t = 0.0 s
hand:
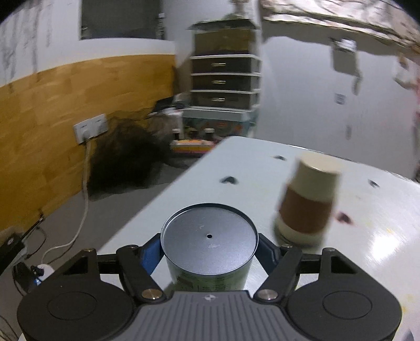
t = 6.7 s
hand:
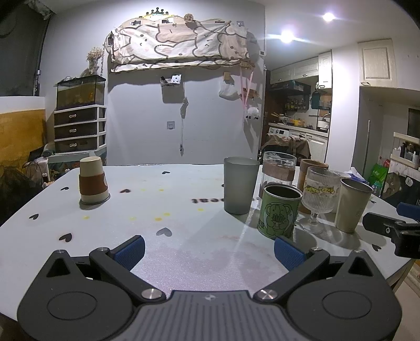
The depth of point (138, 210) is 402 mm.
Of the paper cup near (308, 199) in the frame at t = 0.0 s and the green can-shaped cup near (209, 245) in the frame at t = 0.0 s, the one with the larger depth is the paper cup.
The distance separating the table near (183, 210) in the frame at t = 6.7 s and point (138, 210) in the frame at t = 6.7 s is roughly 100 mm.
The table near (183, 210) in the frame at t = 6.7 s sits 417 mm from the camera.
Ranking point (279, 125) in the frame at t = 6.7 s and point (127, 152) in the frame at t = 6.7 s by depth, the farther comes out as point (279, 125) in the frame at t = 6.7 s.
